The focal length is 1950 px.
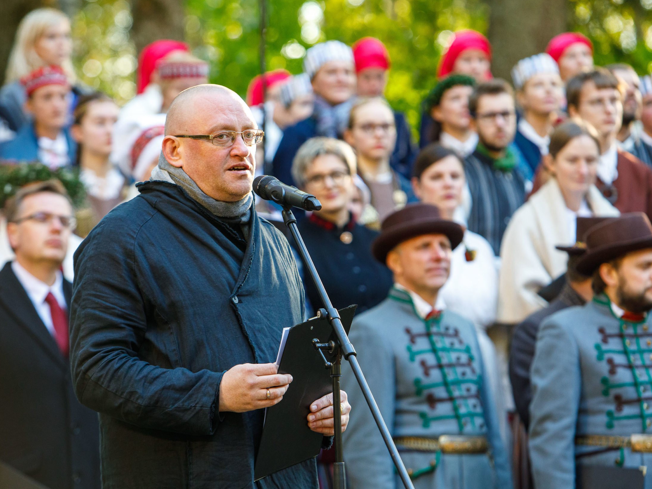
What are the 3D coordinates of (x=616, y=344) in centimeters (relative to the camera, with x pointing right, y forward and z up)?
(157, 1053, -54)

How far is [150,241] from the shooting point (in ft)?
21.6

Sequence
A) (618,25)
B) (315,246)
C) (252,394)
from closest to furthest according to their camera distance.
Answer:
(252,394) → (315,246) → (618,25)

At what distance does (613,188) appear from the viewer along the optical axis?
14.2m

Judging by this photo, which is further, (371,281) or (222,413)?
(371,281)

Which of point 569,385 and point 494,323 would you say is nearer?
point 569,385

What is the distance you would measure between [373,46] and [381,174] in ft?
13.5

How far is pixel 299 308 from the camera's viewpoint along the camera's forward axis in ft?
24.2

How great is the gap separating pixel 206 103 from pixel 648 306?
14.4ft

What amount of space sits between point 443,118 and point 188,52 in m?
2.51

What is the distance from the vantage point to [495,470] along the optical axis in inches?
420

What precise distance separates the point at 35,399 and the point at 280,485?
443cm

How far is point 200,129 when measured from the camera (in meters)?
6.77

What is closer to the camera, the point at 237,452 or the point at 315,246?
the point at 237,452

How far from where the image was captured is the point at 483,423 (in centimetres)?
1075

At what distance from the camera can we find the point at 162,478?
636 cm

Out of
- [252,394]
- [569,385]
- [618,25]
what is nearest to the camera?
[252,394]

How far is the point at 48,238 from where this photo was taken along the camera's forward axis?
11511 millimetres

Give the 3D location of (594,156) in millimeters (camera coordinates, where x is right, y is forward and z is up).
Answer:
(1846, 13394, 608)

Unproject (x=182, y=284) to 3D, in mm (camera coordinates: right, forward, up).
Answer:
(-478, 6505, -134)

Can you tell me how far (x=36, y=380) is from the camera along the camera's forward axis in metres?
10.9

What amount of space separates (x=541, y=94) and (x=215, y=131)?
1041cm

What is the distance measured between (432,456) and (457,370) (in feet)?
2.22
